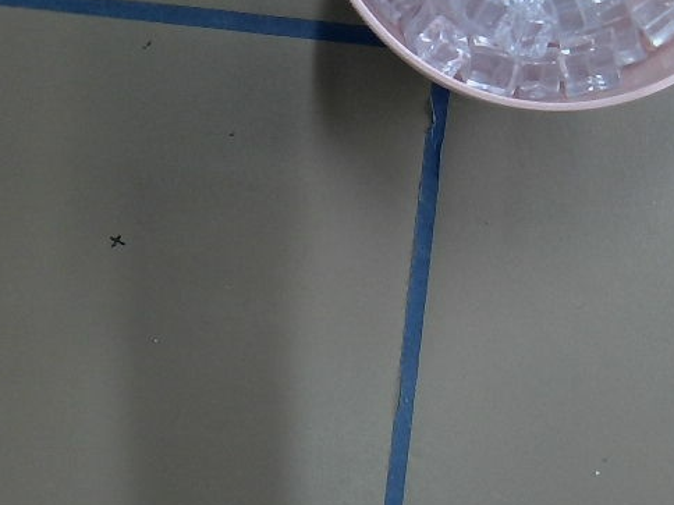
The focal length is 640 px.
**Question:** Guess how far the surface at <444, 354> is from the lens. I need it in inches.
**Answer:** 14.1 inches

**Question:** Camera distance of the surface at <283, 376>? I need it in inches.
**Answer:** 14.3 inches

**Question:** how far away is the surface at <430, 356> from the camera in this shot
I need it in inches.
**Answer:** 14.1 inches

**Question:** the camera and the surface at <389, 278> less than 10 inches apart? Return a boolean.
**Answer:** False

